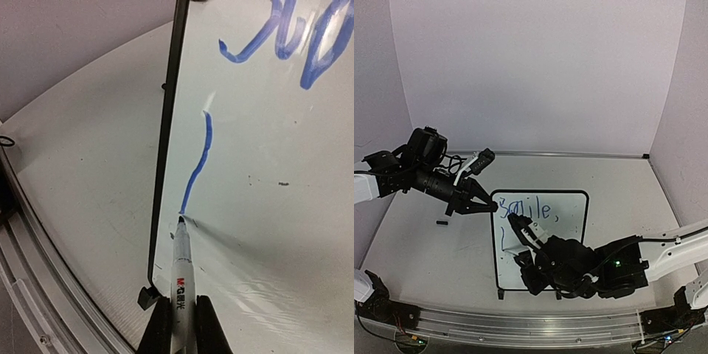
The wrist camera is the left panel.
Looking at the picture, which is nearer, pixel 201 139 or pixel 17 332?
pixel 201 139

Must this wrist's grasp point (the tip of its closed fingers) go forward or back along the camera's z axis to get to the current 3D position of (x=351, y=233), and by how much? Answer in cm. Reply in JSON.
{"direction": "back", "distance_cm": 2.0}

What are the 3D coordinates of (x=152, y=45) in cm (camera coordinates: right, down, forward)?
(-6.1, -31.5, 55.3)

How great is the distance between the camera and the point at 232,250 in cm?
12.3

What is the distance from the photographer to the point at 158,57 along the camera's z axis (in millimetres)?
519

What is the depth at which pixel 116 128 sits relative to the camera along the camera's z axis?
1.337 ft

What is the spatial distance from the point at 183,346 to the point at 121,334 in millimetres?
214

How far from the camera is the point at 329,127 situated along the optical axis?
6.5cm

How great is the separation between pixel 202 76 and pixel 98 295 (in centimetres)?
26.8

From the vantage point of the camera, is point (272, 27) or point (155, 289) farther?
point (155, 289)

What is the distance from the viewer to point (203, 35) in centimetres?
7.8

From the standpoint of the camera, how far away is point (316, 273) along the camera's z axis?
0.092 meters

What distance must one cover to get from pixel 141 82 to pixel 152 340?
1.551 ft

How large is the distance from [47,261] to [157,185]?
234 millimetres

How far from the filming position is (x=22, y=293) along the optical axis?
25.9 cm

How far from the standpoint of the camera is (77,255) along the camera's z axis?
294mm

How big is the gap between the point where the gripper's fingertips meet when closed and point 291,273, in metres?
0.048

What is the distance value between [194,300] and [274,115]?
0.073 m

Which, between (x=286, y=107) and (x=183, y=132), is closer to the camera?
(x=286, y=107)

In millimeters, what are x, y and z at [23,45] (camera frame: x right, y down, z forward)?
(-331, -279, 427)

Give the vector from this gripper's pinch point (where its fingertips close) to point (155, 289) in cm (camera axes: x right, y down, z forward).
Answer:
(-2.7, 6.2, 14.7)

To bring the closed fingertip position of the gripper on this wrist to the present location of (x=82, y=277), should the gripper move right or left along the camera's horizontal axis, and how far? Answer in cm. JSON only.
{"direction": "left", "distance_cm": 12.0}

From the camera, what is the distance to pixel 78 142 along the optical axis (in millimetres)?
401

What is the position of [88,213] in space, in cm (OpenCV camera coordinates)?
(-11.9, 4.9, 32.6)

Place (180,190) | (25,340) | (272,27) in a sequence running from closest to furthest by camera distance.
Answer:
(272,27) < (180,190) < (25,340)

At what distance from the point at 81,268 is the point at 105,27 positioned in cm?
53.8

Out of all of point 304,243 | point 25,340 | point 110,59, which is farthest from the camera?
point 110,59
